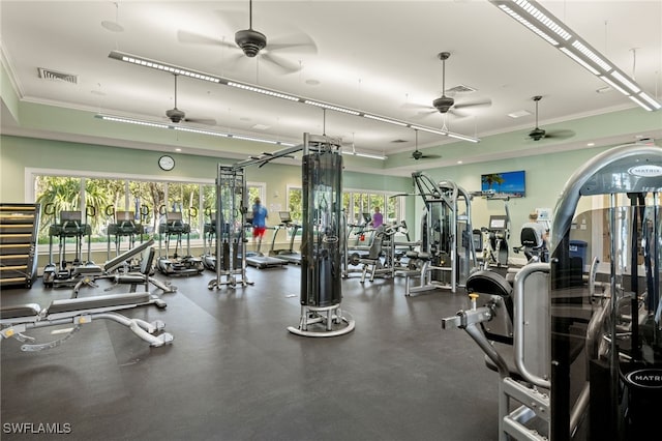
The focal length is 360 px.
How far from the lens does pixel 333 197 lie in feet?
13.8

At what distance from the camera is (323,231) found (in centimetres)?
414

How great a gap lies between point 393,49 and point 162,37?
3265 mm

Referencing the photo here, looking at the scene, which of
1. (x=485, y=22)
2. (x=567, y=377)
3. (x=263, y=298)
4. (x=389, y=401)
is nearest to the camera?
(x=567, y=377)

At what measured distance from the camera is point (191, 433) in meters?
2.12

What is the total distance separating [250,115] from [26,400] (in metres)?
7.15

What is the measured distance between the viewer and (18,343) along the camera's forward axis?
3623 mm

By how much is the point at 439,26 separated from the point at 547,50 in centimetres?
189

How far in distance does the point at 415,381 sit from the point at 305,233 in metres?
2.00

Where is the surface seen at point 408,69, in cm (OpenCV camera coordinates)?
(129, -252, 595)

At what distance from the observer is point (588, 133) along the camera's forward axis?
8219mm

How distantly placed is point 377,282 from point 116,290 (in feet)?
15.8

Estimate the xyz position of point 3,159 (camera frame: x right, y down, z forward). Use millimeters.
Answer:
(-7095, -1311, 7695)

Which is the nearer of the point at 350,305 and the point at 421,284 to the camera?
the point at 350,305

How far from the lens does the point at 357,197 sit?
14.0 metres

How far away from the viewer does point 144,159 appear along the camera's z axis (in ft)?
30.8

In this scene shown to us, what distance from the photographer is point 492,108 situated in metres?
7.98

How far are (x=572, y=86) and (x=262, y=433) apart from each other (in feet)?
25.2

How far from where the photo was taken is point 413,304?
17.3 ft

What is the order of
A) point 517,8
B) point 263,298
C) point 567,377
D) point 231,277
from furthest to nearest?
1. point 231,277
2. point 263,298
3. point 517,8
4. point 567,377

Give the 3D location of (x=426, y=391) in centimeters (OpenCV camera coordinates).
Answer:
(70, 126, 260)

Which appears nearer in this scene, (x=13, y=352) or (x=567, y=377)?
(x=567, y=377)

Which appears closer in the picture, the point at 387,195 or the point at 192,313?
the point at 192,313
